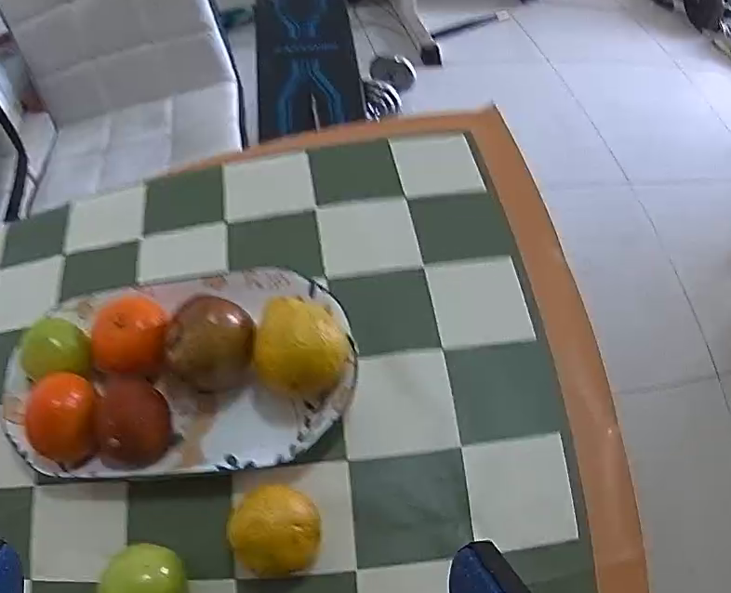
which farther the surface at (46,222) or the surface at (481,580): The surface at (46,222).
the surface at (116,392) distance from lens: 349 mm.
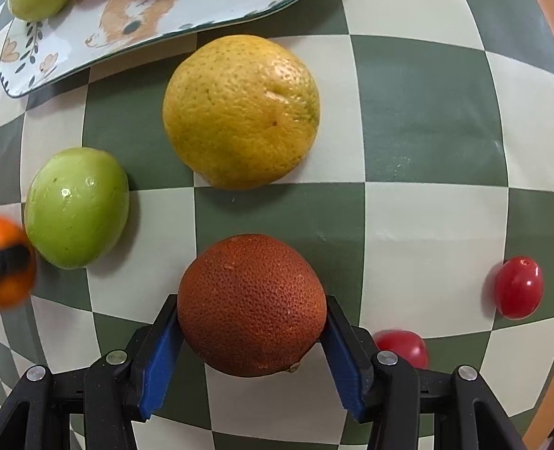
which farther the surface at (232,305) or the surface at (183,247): The surface at (183,247).
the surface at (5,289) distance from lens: 109 mm.
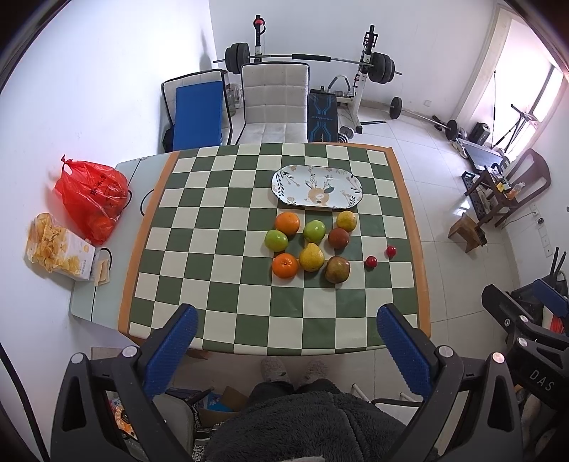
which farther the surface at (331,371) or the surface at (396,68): The surface at (396,68).
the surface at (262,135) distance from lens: 1219 mm.
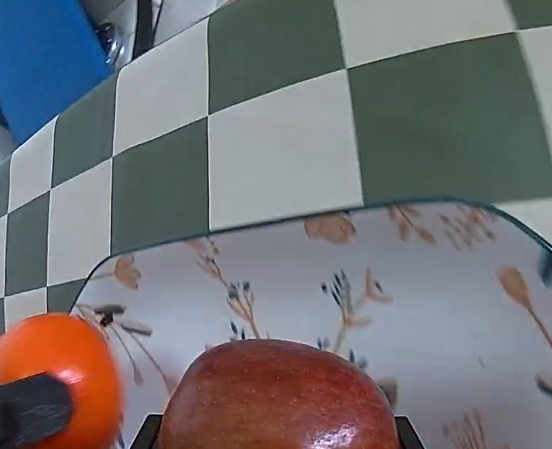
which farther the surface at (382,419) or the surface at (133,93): The surface at (133,93).
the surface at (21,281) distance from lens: 326 mm.
